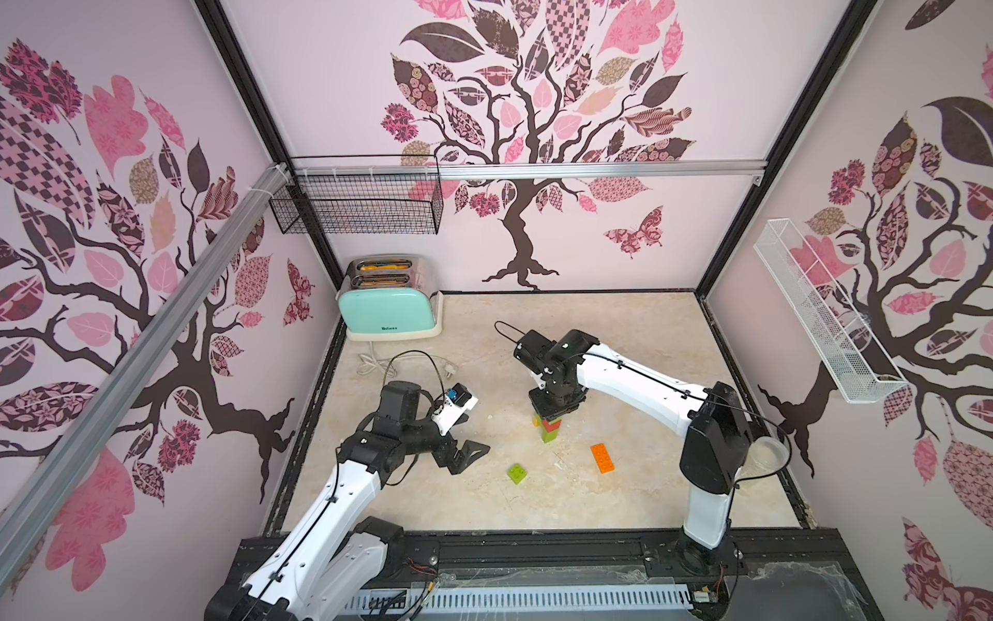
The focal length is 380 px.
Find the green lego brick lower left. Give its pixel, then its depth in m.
(517, 473), 0.853 m
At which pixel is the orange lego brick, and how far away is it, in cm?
(604, 462), 87.8 cm
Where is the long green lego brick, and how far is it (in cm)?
(549, 438), 90.4 cm
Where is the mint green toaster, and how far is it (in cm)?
(391, 292), 101.0 cm
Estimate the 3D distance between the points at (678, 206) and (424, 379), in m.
0.86
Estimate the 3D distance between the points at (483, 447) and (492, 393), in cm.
30.0
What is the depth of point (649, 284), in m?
1.26
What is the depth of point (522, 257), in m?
1.19
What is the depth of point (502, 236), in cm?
112.4
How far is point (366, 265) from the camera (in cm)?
105.7
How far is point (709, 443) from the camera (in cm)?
45.5
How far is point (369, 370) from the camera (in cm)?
104.0
